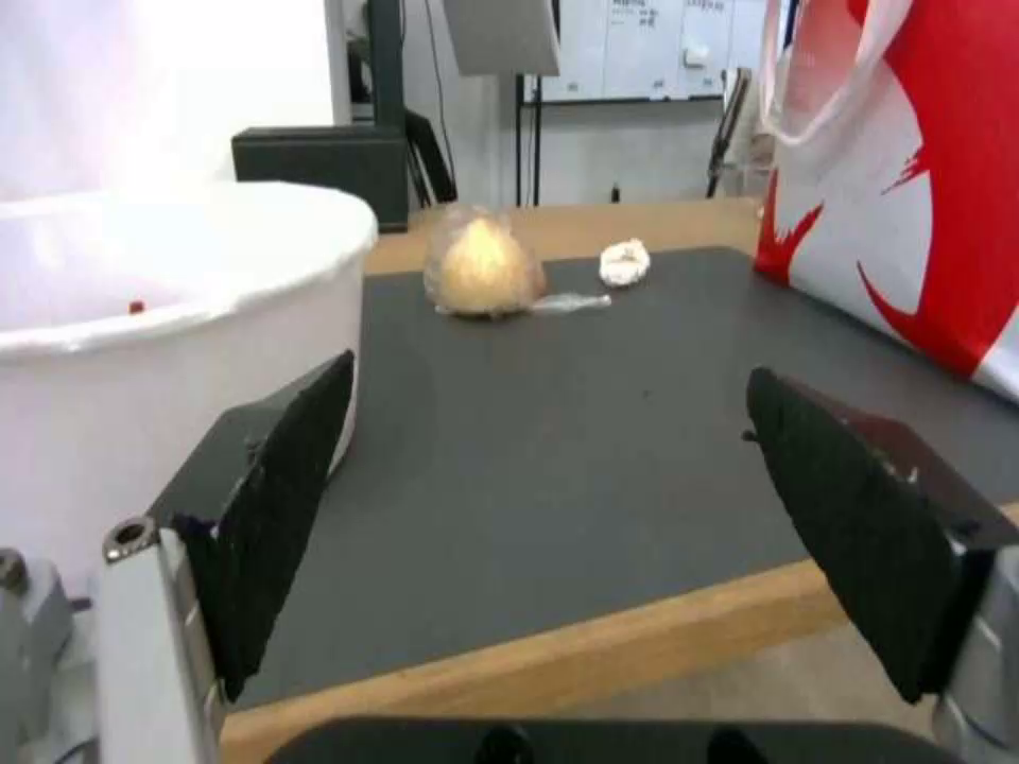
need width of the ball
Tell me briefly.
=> In reality, the ball is 9.5 cm wide.
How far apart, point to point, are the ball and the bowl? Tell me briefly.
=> A string stretched from the ball to the bowl would measure 27.8 cm.
